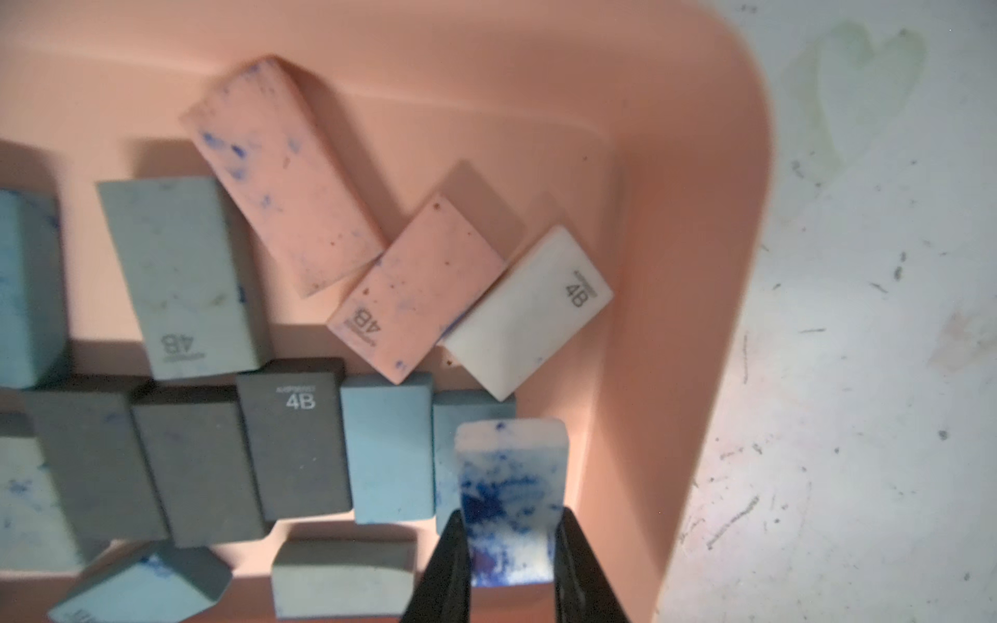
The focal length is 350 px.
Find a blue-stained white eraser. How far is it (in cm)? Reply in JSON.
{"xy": [510, 452], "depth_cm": 7.4}
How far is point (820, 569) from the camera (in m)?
0.158
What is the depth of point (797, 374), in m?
0.127
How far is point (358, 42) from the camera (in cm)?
7.3
